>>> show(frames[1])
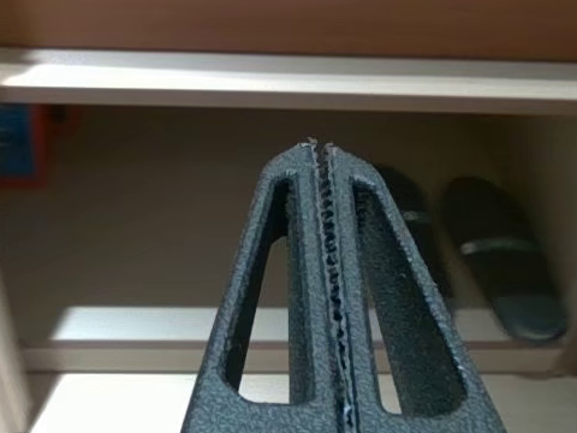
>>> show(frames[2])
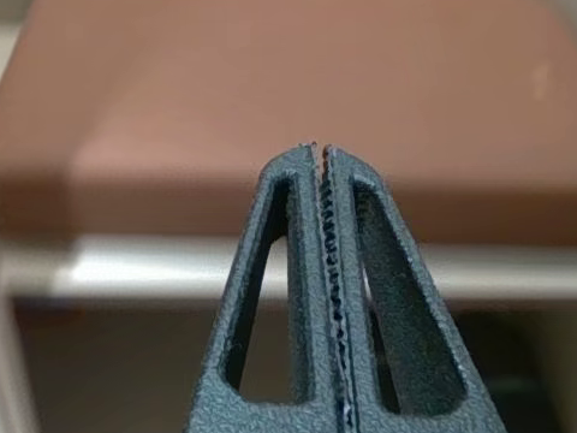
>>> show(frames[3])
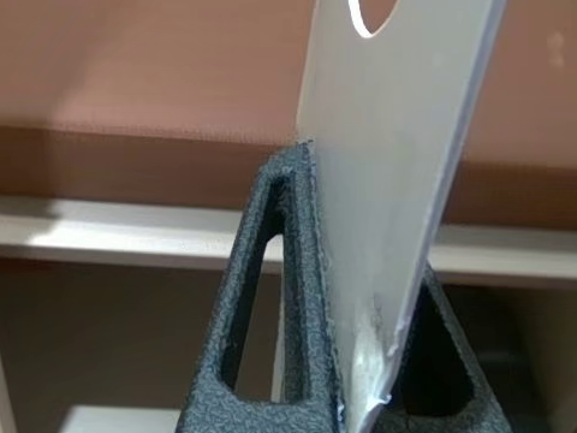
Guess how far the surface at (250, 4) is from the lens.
About 82.8 centimetres
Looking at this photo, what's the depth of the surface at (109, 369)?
About 102.4 centimetres
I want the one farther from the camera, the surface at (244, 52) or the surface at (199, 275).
The surface at (199, 275)
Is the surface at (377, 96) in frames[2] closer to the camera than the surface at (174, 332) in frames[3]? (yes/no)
Yes
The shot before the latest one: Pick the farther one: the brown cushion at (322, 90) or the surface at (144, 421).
The surface at (144, 421)
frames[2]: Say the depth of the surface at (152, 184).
About 73.6 centimetres
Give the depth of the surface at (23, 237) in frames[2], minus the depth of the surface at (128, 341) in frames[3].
-29.0 centimetres
